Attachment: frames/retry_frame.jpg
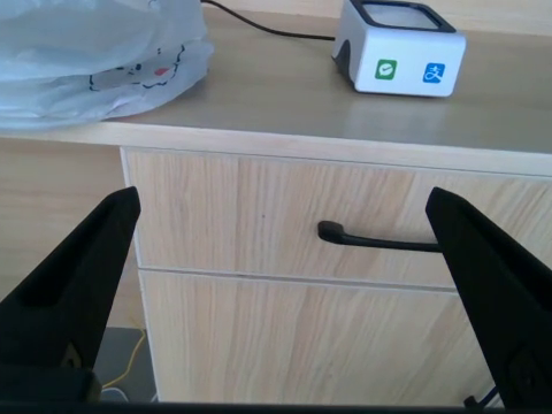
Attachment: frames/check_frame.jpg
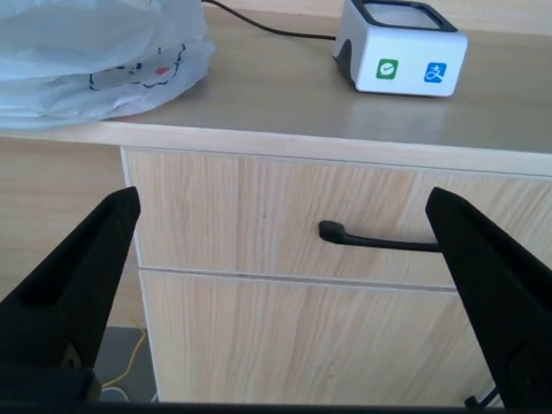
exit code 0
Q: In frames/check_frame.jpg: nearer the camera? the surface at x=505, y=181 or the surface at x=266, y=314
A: surface at x=505, y=181
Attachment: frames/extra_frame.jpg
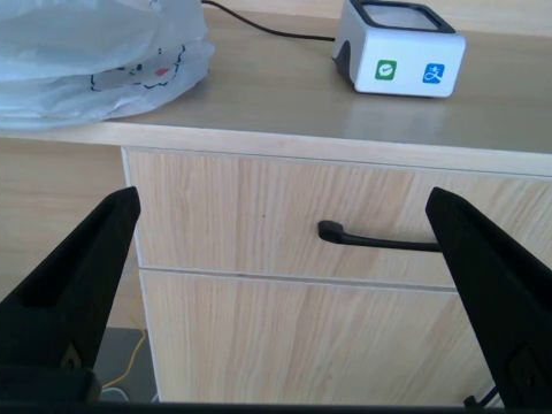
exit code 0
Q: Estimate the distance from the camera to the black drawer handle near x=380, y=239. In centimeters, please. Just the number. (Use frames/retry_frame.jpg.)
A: 31.5
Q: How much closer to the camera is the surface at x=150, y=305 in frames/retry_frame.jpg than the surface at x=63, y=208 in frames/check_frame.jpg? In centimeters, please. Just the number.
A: 49.0
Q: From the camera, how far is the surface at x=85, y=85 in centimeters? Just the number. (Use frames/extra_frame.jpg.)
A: 23.0
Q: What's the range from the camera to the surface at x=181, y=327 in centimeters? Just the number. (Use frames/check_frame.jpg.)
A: 39.3
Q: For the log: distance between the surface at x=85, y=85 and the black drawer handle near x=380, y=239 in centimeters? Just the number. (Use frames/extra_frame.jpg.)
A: 24.7
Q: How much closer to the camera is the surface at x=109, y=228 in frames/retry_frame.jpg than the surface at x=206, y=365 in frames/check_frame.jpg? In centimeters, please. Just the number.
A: 32.9
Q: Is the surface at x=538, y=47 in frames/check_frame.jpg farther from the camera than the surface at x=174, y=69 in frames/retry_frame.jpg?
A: yes
